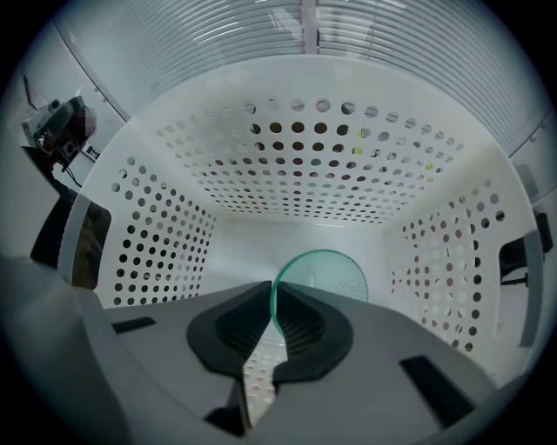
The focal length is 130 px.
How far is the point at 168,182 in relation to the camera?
0.440ft

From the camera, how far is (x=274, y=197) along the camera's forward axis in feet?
0.584

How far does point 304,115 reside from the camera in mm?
74

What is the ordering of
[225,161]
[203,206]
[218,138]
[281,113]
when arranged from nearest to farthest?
[281,113] → [218,138] → [225,161] → [203,206]

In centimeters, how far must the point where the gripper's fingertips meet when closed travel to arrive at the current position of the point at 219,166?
13.0

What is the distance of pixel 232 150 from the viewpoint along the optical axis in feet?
0.370

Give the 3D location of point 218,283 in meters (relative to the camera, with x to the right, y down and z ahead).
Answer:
(-0.110, 0.116, 0.214)

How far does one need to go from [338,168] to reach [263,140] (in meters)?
0.072

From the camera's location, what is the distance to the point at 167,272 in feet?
0.463

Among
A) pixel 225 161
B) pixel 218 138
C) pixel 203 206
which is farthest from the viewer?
pixel 203 206

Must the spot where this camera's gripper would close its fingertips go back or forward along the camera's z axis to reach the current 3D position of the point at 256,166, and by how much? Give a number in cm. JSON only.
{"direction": "forward", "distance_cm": 2.2}

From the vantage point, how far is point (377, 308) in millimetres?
71

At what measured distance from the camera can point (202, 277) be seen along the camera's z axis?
21.2 centimetres

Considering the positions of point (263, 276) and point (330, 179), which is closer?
point (330, 179)

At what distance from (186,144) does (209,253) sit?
0.190 m

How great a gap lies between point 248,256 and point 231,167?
6.09 inches

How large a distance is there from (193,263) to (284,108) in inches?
9.44

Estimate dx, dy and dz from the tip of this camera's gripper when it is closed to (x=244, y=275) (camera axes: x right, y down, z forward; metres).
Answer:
(-0.051, 0.043, 0.110)

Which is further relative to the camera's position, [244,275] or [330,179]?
[244,275]

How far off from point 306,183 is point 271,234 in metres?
0.124

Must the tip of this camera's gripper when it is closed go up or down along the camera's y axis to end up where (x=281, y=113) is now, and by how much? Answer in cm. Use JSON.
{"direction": "up", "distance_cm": 12.6}

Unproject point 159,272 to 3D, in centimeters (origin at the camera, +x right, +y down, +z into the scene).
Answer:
(-15.4, 6.8, 13.0)

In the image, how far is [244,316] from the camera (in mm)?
75

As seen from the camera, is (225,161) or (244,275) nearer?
(225,161)

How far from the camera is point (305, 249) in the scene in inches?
8.74

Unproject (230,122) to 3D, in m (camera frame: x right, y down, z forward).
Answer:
(-0.038, -0.077, 0.086)

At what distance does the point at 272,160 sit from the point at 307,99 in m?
0.062
